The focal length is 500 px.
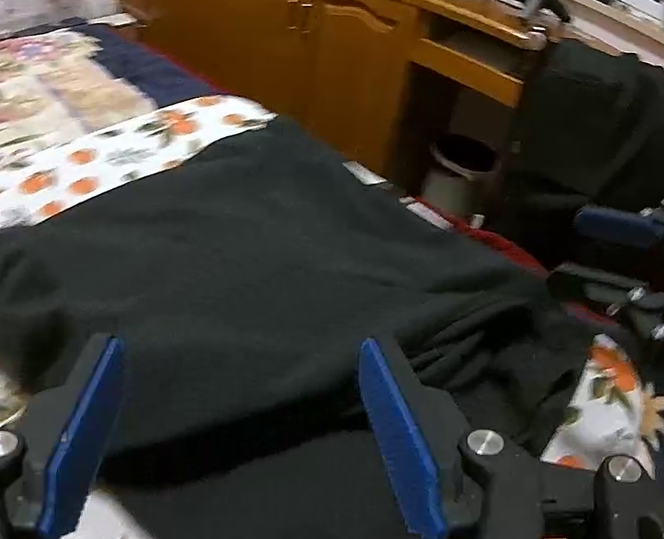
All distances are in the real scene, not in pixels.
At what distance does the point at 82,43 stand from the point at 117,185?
1.10 meters

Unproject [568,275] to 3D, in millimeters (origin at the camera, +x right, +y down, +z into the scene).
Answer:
(122, 6, 238)

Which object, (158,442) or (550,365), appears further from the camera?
(550,365)

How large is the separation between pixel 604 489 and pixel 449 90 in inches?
60.99

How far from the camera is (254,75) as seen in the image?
63.87 inches

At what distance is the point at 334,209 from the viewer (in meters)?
0.35

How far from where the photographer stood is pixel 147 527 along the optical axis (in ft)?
0.62

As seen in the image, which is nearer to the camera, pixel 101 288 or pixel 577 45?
pixel 101 288

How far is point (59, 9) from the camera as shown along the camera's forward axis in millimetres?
1666

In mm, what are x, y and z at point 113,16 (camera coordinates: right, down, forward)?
(-958, -1138, 1892)

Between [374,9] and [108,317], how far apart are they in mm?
1239

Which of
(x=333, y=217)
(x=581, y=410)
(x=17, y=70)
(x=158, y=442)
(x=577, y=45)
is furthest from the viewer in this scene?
(x=17, y=70)

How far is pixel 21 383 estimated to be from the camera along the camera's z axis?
0.725 feet

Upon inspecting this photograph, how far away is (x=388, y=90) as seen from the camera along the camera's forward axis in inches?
52.06

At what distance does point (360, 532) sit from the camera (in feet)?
0.63

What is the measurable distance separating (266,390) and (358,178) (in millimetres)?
212

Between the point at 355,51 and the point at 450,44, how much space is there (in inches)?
11.37

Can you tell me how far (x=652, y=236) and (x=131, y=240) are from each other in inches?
12.77

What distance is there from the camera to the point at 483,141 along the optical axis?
1.61 metres

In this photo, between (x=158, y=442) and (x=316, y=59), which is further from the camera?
(x=316, y=59)

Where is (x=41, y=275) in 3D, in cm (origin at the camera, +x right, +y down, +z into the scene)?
(-15.3, 0.6, 23.4)

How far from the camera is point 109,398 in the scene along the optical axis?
99 millimetres

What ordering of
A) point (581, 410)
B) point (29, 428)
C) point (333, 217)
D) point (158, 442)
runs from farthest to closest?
point (333, 217), point (581, 410), point (158, 442), point (29, 428)
